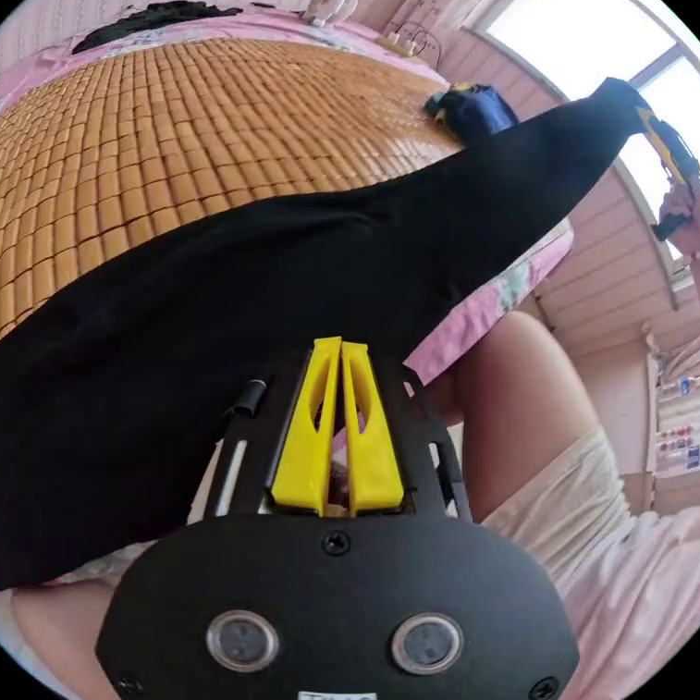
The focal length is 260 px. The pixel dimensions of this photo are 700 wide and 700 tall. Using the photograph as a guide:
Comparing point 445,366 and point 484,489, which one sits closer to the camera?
point 484,489

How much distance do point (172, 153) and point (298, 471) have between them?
33.4 cm

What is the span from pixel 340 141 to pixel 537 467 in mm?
493

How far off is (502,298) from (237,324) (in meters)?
0.395

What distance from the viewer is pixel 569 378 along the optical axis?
27.9 centimetres

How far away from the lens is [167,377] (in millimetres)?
153

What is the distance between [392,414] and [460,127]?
0.730 metres

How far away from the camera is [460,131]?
18.61 inches

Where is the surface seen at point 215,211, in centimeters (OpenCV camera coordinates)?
(-12.6, -12.9, 20.4)

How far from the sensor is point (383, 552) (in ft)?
0.150

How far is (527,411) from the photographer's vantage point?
0.882 ft

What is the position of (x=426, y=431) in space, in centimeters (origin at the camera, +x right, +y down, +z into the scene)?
(2.5, 2.6, 7.9)

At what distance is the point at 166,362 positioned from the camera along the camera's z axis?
0.155 meters

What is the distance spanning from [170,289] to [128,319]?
39mm

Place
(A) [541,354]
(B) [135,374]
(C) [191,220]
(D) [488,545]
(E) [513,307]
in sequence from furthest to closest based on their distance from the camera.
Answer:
(E) [513,307]
(A) [541,354]
(C) [191,220]
(B) [135,374]
(D) [488,545]

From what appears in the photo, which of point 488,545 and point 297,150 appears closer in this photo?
point 488,545

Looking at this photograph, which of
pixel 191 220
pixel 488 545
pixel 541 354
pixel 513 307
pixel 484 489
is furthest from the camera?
pixel 513 307

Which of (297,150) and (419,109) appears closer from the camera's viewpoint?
(297,150)

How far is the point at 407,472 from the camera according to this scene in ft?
0.221

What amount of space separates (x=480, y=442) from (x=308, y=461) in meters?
0.305

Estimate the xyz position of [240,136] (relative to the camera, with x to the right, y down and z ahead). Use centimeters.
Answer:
(-13.6, -26.6, 24.1)

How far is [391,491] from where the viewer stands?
63mm

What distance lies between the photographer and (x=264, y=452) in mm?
70
